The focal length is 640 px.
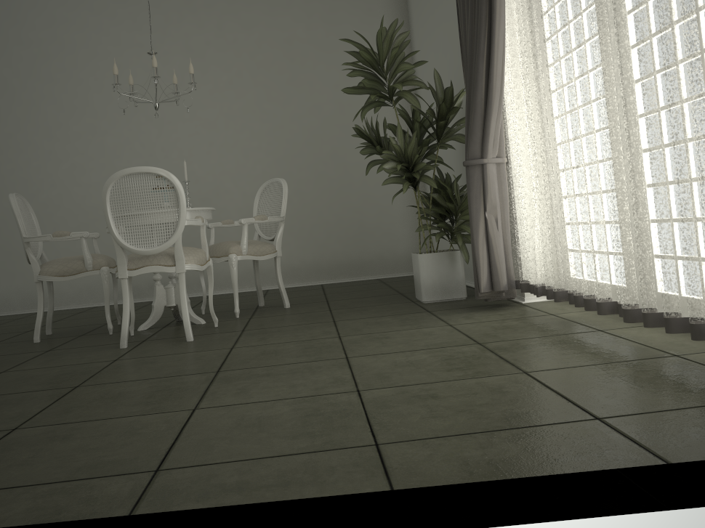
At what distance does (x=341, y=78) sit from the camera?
7037mm

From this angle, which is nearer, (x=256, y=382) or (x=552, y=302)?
(x=256, y=382)

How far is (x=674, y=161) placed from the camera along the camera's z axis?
7.20 feet

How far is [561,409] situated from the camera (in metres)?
1.94

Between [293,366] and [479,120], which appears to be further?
[479,120]

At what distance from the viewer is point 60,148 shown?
685 centimetres

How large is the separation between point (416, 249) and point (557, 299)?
12.5 feet

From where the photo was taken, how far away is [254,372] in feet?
9.33

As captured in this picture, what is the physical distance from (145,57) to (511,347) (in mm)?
5630

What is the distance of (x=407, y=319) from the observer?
3952mm

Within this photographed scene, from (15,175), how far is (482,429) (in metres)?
6.55

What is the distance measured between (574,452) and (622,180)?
1403mm

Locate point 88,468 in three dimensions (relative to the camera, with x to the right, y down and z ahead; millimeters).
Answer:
(-720, 555, 1809)

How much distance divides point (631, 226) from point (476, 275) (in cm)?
147

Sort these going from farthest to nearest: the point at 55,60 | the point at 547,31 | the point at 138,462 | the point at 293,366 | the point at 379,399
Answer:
the point at 55,60 → the point at 547,31 → the point at 293,366 → the point at 379,399 → the point at 138,462

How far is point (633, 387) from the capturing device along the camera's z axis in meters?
2.10

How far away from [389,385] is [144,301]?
16.9 ft

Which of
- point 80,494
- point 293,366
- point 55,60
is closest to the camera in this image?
point 80,494

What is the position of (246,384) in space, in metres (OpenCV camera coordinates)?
(-0.43, 0.48, 2.64)

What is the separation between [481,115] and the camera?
12.5 feet

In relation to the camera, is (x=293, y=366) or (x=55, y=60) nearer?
(x=293, y=366)

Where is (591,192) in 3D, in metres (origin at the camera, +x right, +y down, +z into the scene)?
(1.07, -0.32, 2.86)

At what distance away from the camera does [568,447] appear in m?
1.64
